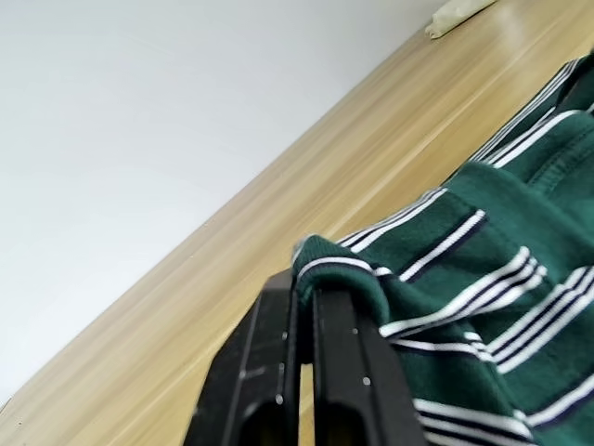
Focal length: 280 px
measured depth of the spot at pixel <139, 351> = 366 mm
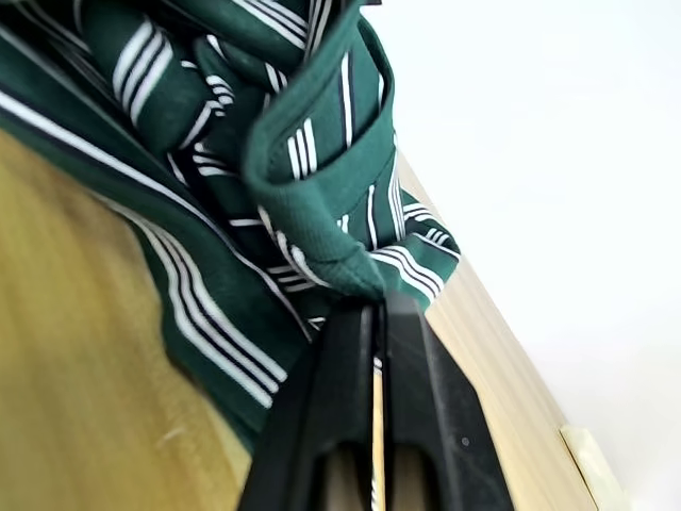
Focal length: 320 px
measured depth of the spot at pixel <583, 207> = 535 mm
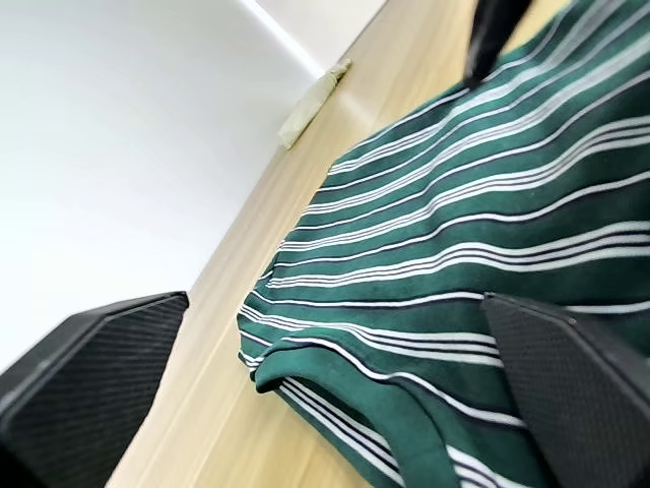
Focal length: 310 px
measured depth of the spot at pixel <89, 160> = 558 mm
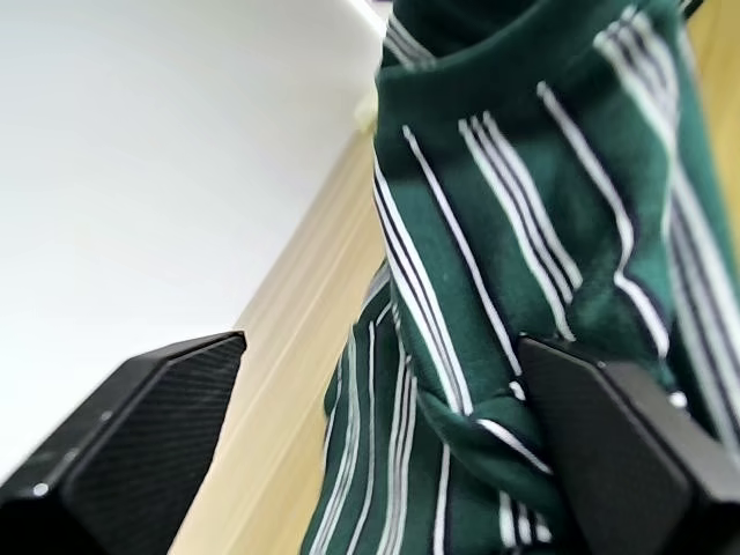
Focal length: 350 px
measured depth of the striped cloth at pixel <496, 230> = 111 mm
